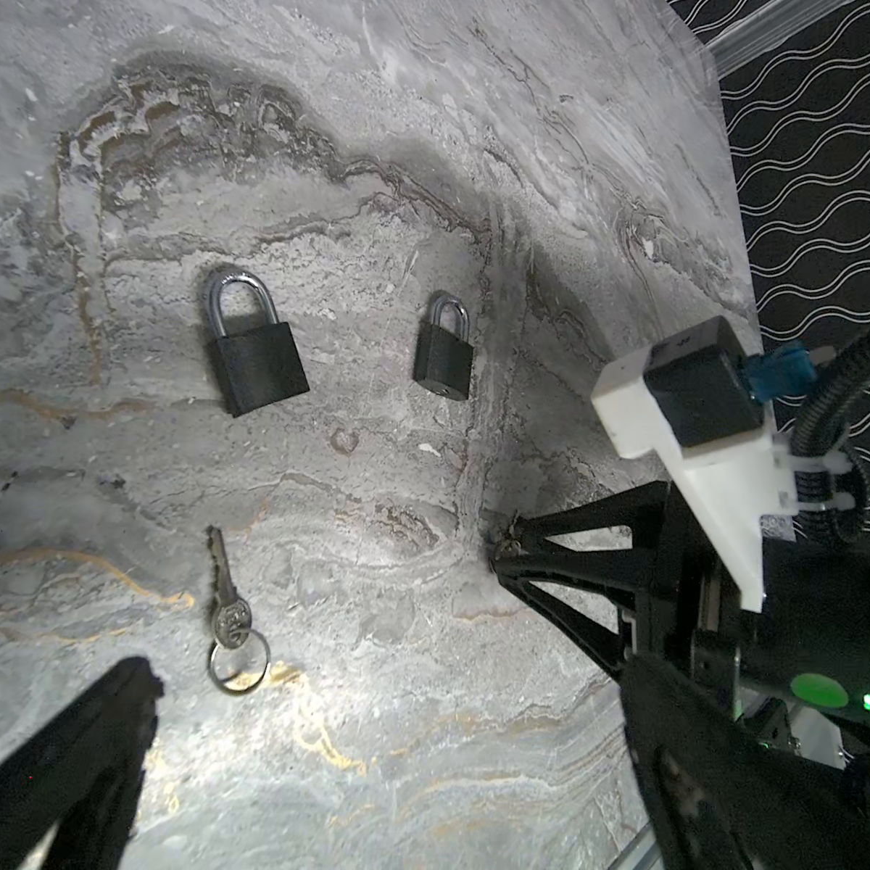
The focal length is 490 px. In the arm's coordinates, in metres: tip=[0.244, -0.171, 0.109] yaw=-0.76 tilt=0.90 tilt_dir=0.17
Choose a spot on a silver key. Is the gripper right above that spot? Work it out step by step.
Silver key: at (227, 602)
Where the gripper would land: (217, 616)
Error right in the image ≈ 0.003 m
Error up in the image ≈ 0.004 m
Image right, in the arm's axes = (cos(yaw), sin(yaw)) = (cos(-0.76), sin(-0.76)) = (0.725, -0.689)
Image up, in the arm's axes = (-sin(yaw), cos(yaw)) = (0.689, 0.725)
Move = error right · image right + error up · image up = 0.003 · (0.725, -0.689) + 0.004 · (0.689, 0.725) = (0.005, 0.001) m
Target = tip + move = (0.244, -0.171) + (0.005, 0.001) = (0.249, -0.170) m
Distance to move = √(0.005² + 0.001²) = 0.005 m
Lined up (within 0.02 m)? 0.005 < 0.02, so yes
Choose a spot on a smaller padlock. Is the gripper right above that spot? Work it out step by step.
Smaller padlock: at (444, 354)
Where the gripper would land: (217, 616)
Error right in the image ≈ 0.105 m
Error up in the image ≈ 0.108 m
Image right, in the arm's axes = (cos(yaw), sin(yaw)) = (cos(-0.76), sin(-0.76)) = (0.725, -0.689)
Image up, in the arm's axes = (-sin(yaw), cos(yaw)) = (0.689, 0.725)
Move = error right · image right + error up · image up = 0.105 · (0.725, -0.689) + 0.108 · (0.689, 0.725) = (0.151, 0.006) m
Target = tip + move = (0.244, -0.171) + (0.151, 0.006) = (0.395, -0.165) m
Distance to move = √(0.151² + 0.006²) = 0.151 m
Lined up (within 0.02 m)? 0.151 ≥ 0.02, so no
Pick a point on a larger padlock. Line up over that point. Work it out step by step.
Larger padlock: at (254, 354)
Where the gripper would land: (217, 616)
Error right in the image ≈ 0.005 m
Error up in the image ≈ 0.088 m
Image right, in the arm's axes = (cos(yaw), sin(yaw)) = (cos(-0.76), sin(-0.76)) = (0.725, -0.689)
Image up, in the arm's axes = (-sin(yaw), cos(yaw)) = (0.689, 0.725)
Move = error right · image right + error up · image up = 0.005 · (0.725, -0.689) + 0.088 · (0.689, 0.725) = (0.064, 0.060) m
Target = tip + move = (0.244, -0.171) + (0.064, 0.060) = (0.308, -0.111) m
Distance to move = √(0.064² + 0.060²) = 0.088 m
Already lined up (within 0.02 m)? 0.088 ≥ 0.02, so no
